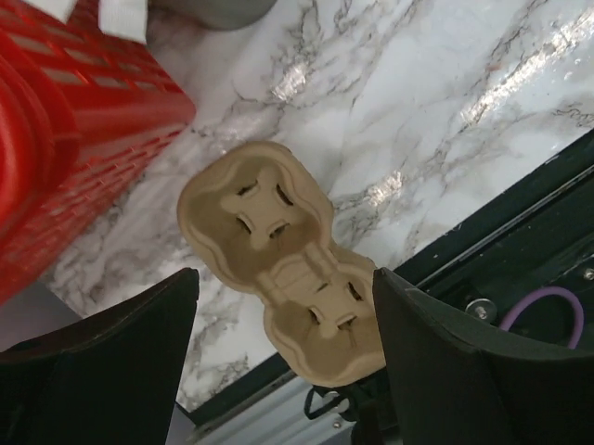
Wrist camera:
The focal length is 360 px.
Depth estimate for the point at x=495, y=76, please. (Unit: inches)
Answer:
11.4 in
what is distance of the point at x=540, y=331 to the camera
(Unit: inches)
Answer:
13.8 in
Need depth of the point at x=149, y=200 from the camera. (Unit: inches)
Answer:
13.9 in
